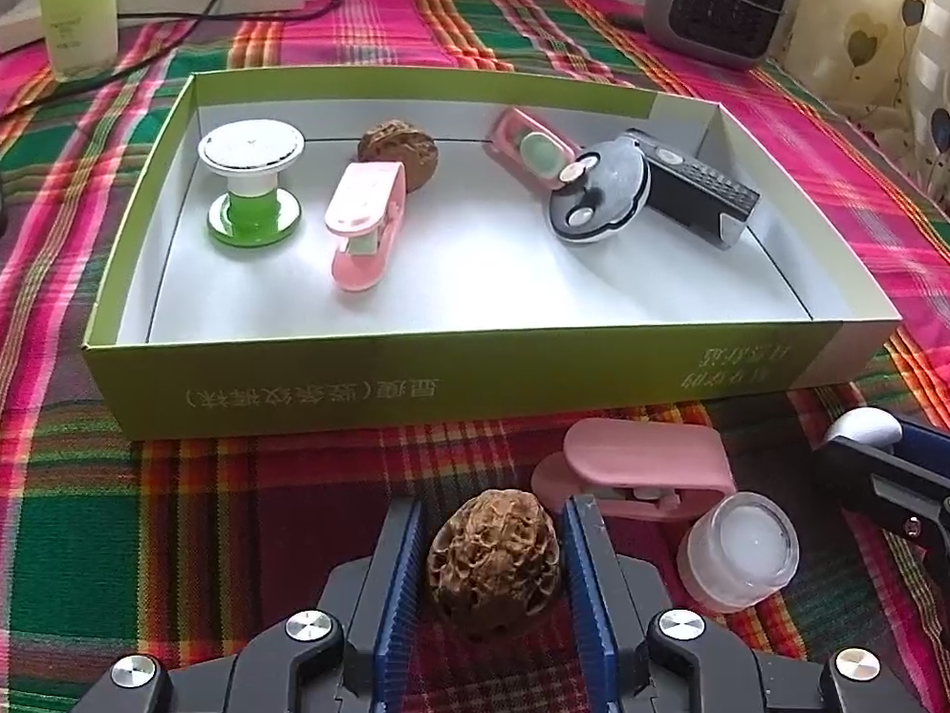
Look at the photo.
If the photo were mistakenly rotated 180 degrees and then flipped top-to-bottom, which side of centre would the pink clip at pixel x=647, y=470 be on, right or left?
=> Left.
Would lifting the pink clip straight up in the picture leave it on the left side of the image?
=> No.
